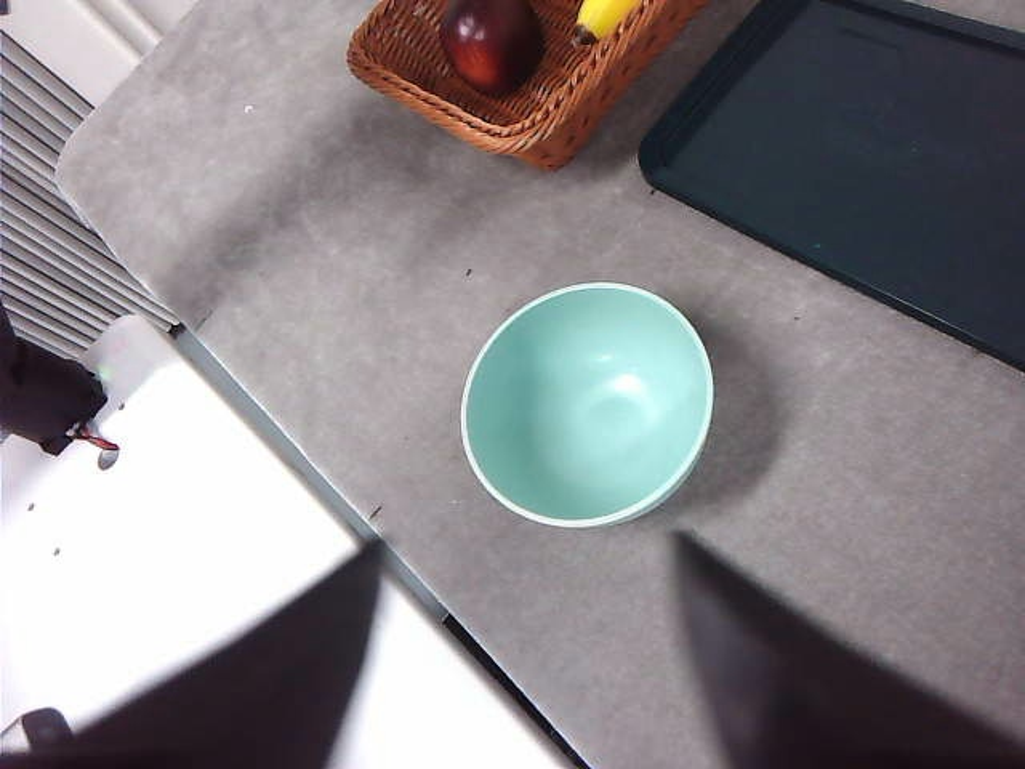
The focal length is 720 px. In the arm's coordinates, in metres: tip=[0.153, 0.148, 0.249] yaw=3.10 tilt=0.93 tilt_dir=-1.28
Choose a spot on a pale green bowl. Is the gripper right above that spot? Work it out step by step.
Pale green bowl: pixel (588, 391)
Where the gripper would land: (733, 686)
Error right in the picture ≈ -0.055 m
Error up in the picture ≈ 0.145 m
Picture right, in the arm's axes = (cos(yaw), sin(yaw)) = (cos(3.10), sin(3.10)) = (-0.999, 0.042)
Picture up, in the arm's axes = (-sin(yaw), cos(yaw)) = (-0.042, -0.999)
Move = error right × picture right + error up × picture up = -0.055 × (-0.999, 0.042) + 0.145 × (-0.042, -0.999) = (0.049, -0.147) m
Target = tip + move = (0.153, 0.148) + (0.049, -0.147) = (0.202, 0.001) m
Distance to move = √(0.049² + (-0.147)²) = 0.155 m
Lined up (within 0.02 m)? 0.155 ≥ 0.02, so no
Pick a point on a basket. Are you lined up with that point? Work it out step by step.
Basket: pixel (538, 124)
Where the gripper would land: (733, 686)
Error right in the picture ≈ -0.060 m
Error up in the picture ≈ 0.282 m
Picture right, in the arm's axes = (cos(yaw), sin(yaw)) = (cos(3.10), sin(3.10)) = (-0.999, 0.042)
Picture up, in the arm's axes = (-sin(yaw), cos(yaw)) = (-0.042, -0.999)
Move = error right × picture right + error up × picture up = -0.060 × (-0.999, 0.042) + 0.282 × (-0.042, -0.999) = (0.048, -0.284) m
Target = tip + move = (0.153, 0.148) + (0.048, -0.284) = (0.201, -0.136) m
Distance to move = √(0.048² + (-0.284)²) = 0.288 m
Lined up (within 0.02 m)? 0.288 ≥ 0.02, so no
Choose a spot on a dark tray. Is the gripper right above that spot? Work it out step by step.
Dark tray: pixel (849, 132)
Where the gripper would land: (733, 686)
Error right in the picture ≈ 0.097 m
Error up in the picture ≈ 0.273 m
Picture right, in the arm's axes = (cos(yaw), sin(yaw)) = (cos(3.10), sin(3.10)) = (-0.999, 0.042)
Picture up, in the arm's axes = (-sin(yaw), cos(yaw)) = (-0.042, -0.999)
Move = error right × picture right + error up × picture up = 0.097 × (-0.999, 0.042) + 0.273 × (-0.042, -0.999) = (-0.108, -0.269) m
Target = tip + move = (0.153, 0.148) + (-0.108, -0.269) = (0.045, -0.121) m
Distance to move = √((-0.108)² + (-0.269)²) = 0.290 m
Lined up (within 0.02 m)? 0.290 ≥ 0.02, so no
